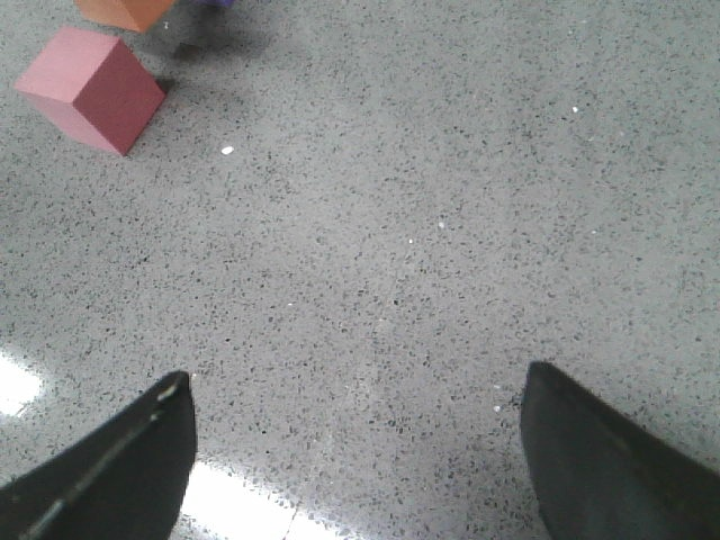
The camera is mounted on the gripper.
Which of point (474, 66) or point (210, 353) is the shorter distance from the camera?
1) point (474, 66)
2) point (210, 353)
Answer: 2
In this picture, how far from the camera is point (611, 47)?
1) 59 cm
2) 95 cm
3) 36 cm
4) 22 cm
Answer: 3
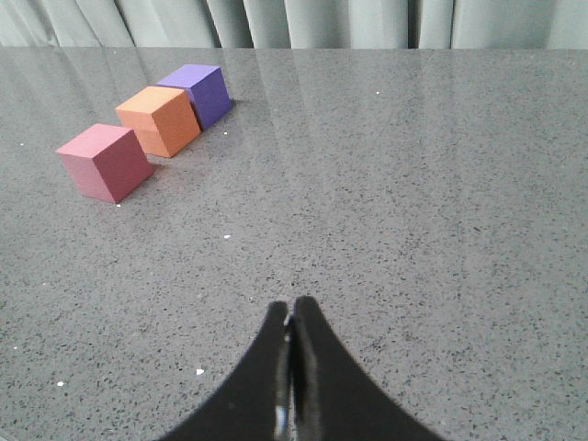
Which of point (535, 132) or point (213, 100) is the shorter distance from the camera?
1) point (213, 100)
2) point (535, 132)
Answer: 2
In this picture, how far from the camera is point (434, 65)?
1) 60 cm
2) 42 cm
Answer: 1
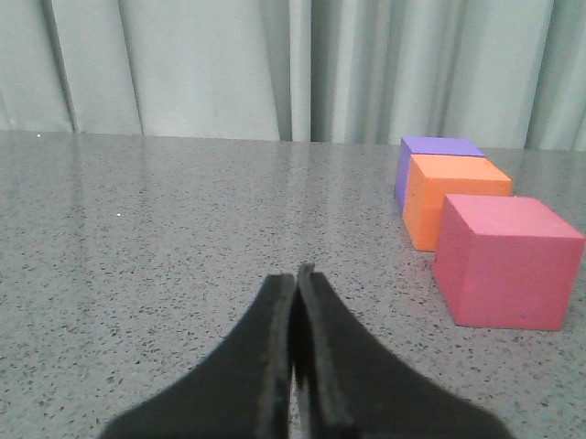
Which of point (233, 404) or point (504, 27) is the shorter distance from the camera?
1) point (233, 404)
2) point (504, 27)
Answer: 1
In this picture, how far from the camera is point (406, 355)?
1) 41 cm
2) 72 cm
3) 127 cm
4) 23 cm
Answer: 4
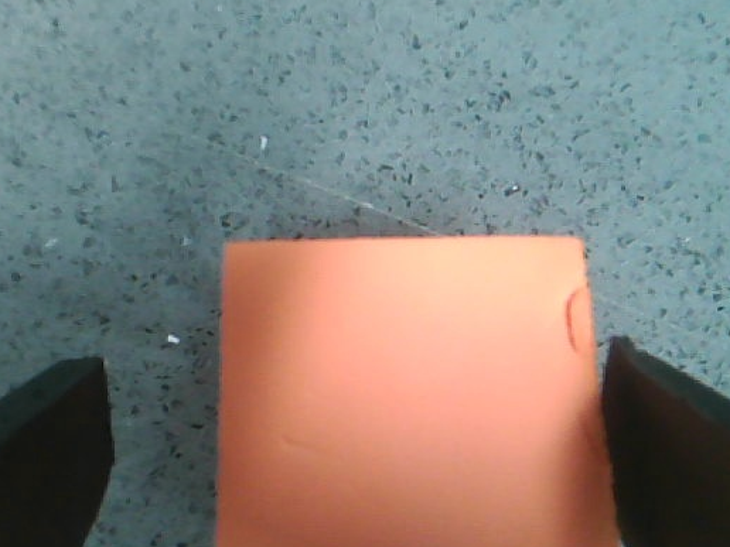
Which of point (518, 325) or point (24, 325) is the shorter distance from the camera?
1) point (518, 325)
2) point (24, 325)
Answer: 1
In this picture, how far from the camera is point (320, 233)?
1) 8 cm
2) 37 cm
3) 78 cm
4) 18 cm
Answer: 4
